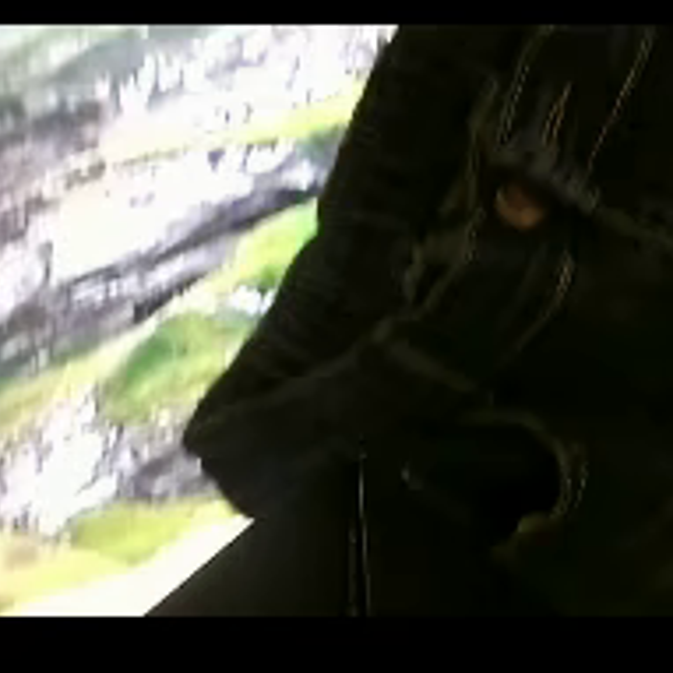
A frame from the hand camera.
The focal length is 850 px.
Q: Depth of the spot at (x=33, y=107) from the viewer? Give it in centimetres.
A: Around 32.1 cm.
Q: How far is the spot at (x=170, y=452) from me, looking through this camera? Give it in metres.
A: The camera is 0.319 m from the spot at (x=170, y=452).
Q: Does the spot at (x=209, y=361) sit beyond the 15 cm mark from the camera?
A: yes
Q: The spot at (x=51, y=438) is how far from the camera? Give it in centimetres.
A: Around 31.8 cm.
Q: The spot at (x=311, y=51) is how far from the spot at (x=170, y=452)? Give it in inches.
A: Straight line: 6.4 in.
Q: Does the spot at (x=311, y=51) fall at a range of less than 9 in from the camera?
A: no
